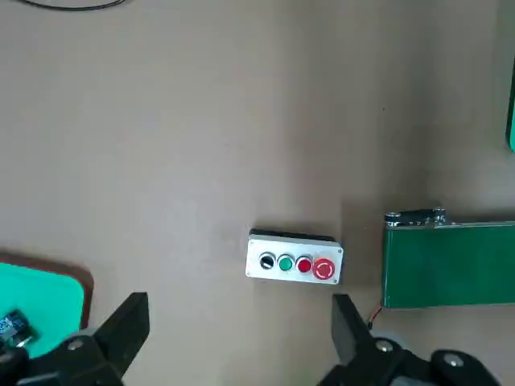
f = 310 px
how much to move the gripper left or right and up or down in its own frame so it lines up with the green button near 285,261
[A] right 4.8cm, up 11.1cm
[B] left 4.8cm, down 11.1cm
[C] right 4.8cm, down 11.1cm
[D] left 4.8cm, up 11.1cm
[C] right 4.8cm, down 11.1cm
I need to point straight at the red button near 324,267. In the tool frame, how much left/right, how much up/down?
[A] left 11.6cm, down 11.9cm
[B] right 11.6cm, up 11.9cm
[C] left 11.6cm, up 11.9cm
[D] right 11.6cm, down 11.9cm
[D] right 11.6cm, down 11.9cm
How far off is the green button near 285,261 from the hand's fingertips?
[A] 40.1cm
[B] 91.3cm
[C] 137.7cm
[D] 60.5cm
[A] 40.1cm
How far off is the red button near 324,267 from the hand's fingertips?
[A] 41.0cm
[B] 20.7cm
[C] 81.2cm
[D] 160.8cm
[A] 41.0cm
